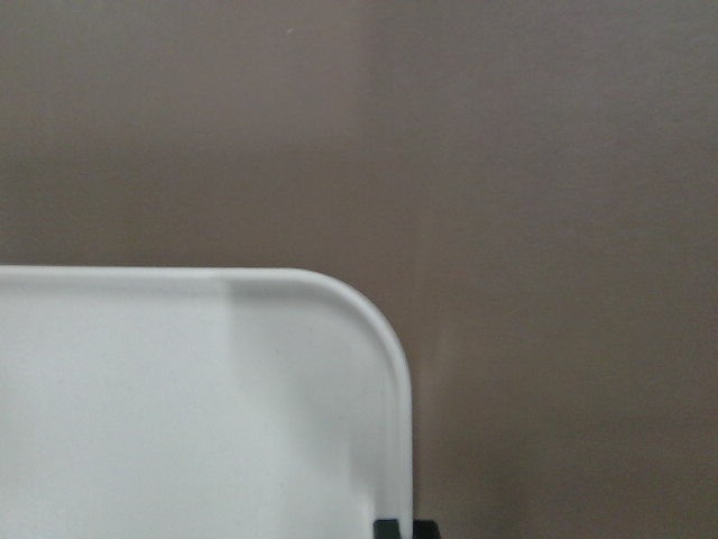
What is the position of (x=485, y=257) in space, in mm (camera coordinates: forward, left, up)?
(208, -50, 4)

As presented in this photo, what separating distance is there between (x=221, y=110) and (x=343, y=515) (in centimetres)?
18.7

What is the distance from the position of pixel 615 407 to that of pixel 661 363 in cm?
2.3

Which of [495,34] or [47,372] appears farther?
[47,372]

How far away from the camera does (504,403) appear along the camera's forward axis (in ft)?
0.692

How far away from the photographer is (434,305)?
21.7 centimetres

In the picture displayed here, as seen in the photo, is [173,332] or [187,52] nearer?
[173,332]

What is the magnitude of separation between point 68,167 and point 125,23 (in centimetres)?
8.3

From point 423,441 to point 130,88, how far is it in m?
0.223

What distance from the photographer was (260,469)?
210 millimetres

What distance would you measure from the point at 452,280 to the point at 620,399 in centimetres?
7.7

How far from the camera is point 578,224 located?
0.639 feet

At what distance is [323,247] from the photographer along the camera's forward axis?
0.233 metres

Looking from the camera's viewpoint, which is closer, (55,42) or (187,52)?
(187,52)

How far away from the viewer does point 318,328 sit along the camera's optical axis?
21.7 cm

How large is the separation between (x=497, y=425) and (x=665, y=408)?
2.43 inches

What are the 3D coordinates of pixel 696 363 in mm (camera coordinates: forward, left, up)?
(185, -120, -34)

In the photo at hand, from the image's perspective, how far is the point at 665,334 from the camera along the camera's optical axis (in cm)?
18.8

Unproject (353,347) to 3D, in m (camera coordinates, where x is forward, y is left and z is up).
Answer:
(0.215, 0.003, -0.033)

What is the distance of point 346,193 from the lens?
227mm

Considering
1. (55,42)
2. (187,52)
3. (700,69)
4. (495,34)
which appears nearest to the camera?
(700,69)

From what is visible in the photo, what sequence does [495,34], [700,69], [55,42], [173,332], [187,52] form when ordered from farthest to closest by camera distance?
[55,42]
[187,52]
[173,332]
[495,34]
[700,69]

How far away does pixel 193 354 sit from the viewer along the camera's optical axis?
0.712 feet
